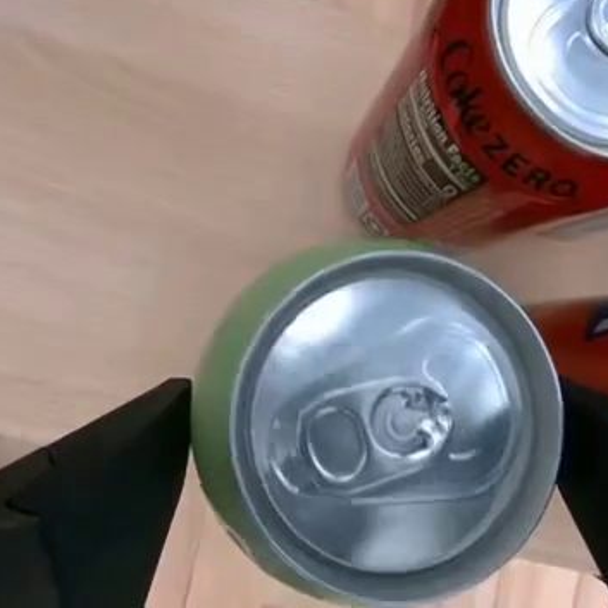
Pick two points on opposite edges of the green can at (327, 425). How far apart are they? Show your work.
Real size ≈ 5.9 cm
Opposite edges: (194, 431), (562, 417)
Apparent size = √((562 - 194)² + (431 - 417)²) = 368 px
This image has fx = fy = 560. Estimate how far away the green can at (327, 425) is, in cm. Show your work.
Distance from the camera = focal length · real size / apparent size = 560 · 5.9 / 368 = 9.0 cm
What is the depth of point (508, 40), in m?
0.110
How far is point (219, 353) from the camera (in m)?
0.091
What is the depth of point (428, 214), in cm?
16.7
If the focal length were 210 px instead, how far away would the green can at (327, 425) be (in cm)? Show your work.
Distance from the camera = focal length · real size / apparent size = 210 · 5.9 / 368 = 3.4 cm
